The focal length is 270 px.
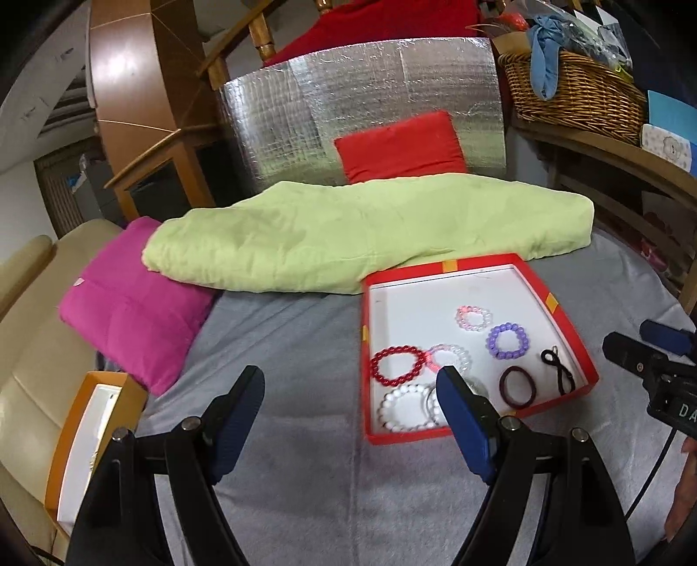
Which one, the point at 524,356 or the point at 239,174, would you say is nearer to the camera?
the point at 524,356

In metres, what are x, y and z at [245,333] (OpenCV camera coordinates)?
(-0.171, 0.058, 0.420)

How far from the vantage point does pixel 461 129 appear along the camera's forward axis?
73.8cm

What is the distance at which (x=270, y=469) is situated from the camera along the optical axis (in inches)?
9.45

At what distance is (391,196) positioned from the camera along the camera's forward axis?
53.0 centimetres

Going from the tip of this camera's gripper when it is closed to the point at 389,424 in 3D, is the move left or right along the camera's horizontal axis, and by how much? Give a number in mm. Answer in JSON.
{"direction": "right", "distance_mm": 42}

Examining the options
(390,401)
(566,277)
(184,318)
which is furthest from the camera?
(184,318)

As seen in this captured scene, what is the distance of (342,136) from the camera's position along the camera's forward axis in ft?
2.64

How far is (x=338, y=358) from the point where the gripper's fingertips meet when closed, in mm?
222

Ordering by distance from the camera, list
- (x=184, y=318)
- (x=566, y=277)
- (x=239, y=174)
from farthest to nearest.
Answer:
1. (x=239, y=174)
2. (x=184, y=318)
3. (x=566, y=277)

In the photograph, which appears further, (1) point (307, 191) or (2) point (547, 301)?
(1) point (307, 191)

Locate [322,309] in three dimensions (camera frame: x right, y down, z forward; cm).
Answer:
(-4.2, 1.7, 42.9)

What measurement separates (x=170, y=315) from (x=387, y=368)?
1.289ft

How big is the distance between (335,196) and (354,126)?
15.72 inches

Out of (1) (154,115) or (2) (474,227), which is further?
(1) (154,115)

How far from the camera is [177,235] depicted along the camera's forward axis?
0.41 meters

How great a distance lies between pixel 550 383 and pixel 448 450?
0.457 feet

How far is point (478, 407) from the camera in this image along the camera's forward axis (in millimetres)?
80

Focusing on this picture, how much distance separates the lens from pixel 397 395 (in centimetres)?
27.6

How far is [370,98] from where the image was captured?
70.9 centimetres

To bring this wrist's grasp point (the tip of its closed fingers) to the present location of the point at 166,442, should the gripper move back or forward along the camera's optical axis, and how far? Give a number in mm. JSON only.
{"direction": "back", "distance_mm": 72}

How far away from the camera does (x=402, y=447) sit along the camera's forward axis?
234 millimetres

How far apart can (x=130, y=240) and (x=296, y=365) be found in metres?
0.52

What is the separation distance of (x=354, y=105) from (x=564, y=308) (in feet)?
2.79

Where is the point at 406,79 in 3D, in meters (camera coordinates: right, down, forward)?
(0.194, -0.732, 0.654)

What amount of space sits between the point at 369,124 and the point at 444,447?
3.044 feet

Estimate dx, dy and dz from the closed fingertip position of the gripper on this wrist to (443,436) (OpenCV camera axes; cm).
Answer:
(9.5, 10.2, 9.9)
